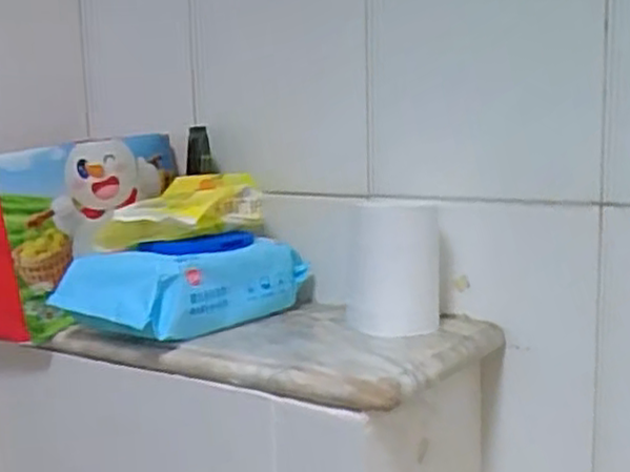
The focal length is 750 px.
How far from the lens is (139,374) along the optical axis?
58.1 cm

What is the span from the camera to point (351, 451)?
470 millimetres

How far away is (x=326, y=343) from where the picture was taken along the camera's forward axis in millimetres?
560

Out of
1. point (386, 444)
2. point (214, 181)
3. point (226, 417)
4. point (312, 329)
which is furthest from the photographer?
point (214, 181)

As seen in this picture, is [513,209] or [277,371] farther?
[513,209]

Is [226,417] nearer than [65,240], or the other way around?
[226,417]

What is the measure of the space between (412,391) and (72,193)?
35.1 cm

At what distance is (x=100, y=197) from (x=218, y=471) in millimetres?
260

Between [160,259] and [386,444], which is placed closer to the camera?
[386,444]

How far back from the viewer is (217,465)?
0.57 metres

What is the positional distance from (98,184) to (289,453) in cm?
29.4

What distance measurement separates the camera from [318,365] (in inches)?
19.40

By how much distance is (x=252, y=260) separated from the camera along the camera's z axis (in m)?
0.63

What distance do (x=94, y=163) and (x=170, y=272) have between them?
0.512 ft

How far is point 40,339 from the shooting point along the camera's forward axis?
24.43 inches

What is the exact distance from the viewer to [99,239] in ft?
2.04

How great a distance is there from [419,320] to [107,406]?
27.0 cm

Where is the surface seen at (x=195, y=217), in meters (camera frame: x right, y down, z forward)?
(-0.093, -0.015, 0.590)

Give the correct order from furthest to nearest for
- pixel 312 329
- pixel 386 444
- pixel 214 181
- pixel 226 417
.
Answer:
1. pixel 214 181
2. pixel 312 329
3. pixel 226 417
4. pixel 386 444

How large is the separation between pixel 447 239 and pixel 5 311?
355mm

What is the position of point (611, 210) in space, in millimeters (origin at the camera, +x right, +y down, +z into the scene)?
(219, -19, 544)

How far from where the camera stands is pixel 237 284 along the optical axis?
60.9 cm

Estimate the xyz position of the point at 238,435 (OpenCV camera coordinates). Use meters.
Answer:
(-0.054, 0.142, 0.539)
